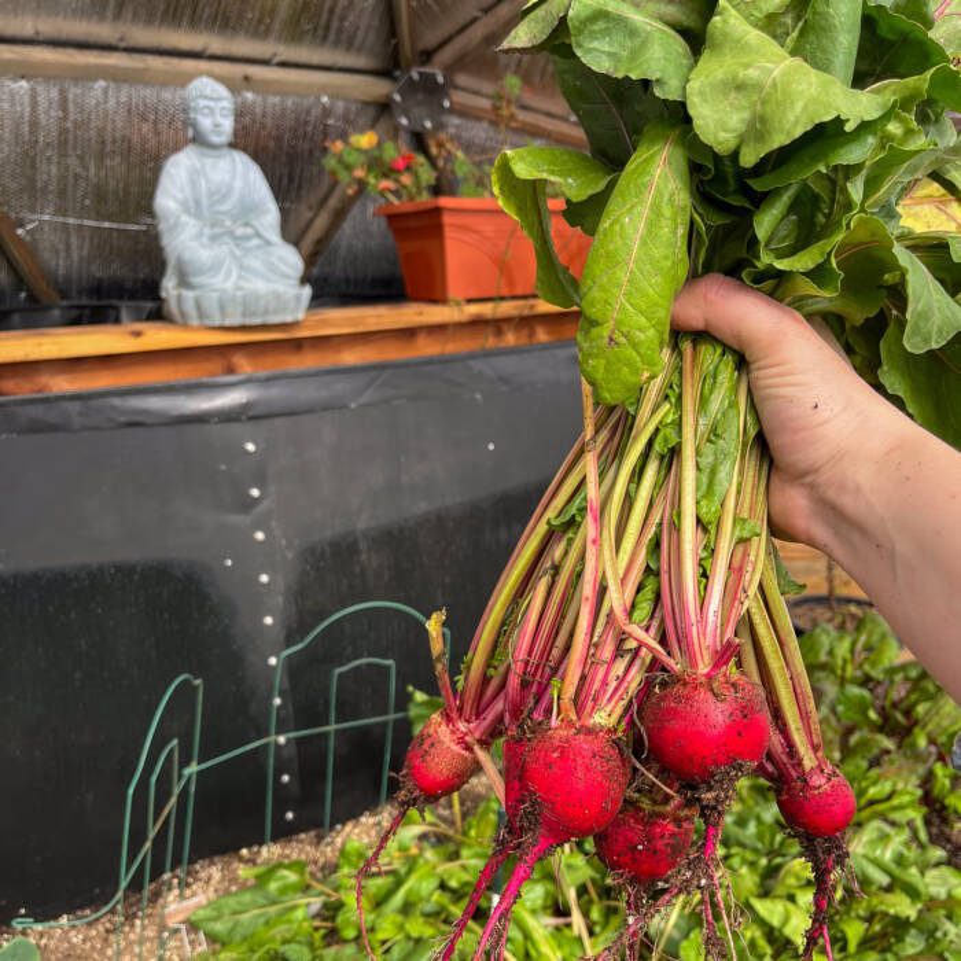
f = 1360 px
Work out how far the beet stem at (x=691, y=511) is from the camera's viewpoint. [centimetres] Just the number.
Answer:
82.2
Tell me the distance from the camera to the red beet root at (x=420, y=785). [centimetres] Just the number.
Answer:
86.3
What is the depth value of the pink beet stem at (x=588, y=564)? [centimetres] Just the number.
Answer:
81.4
